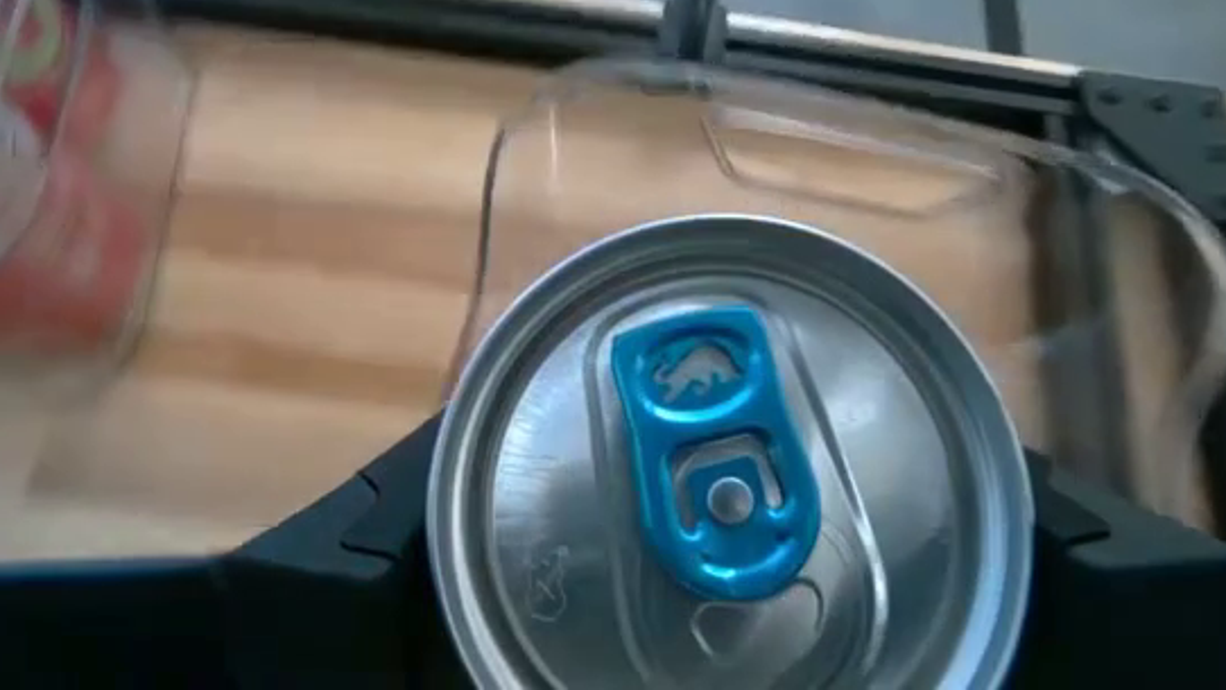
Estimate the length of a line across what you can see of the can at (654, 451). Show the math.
True span ~ 5.5 cm
Edges: (438, 450), (1021, 454)
Span in the image = sqrt((1021 - 438)**2 + (454 - 450)**2) = 583 px
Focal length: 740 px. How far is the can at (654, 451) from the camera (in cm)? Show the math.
Distance from the camera = focal length * true span / span in the image = 740 * 5.5 / 583 = 7.0 cm
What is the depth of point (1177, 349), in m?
0.257
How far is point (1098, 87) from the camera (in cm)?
28.8
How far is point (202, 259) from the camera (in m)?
0.257
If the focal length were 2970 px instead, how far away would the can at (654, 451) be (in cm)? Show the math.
Distance from the camera = focal length * true span / span in the image = 2970 * 5.5 / 583 = 28.0 cm
